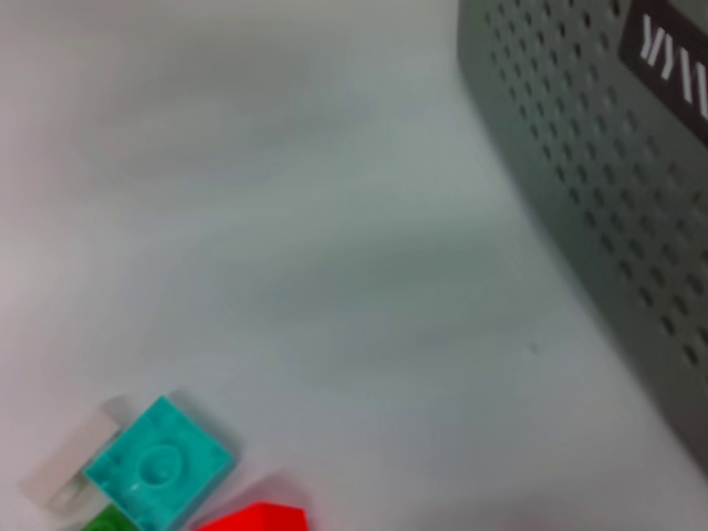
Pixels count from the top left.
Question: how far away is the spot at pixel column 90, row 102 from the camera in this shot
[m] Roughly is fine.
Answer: 0.30 meters

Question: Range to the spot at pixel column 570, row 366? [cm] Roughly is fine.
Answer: 22 centimeters

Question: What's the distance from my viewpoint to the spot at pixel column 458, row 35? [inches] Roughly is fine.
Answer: 11 inches

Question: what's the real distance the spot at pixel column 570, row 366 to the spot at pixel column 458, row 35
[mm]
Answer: 137 millimeters

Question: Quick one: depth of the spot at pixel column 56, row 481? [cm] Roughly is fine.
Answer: 20 centimeters

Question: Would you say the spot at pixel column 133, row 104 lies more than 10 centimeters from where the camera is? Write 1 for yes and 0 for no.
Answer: 1

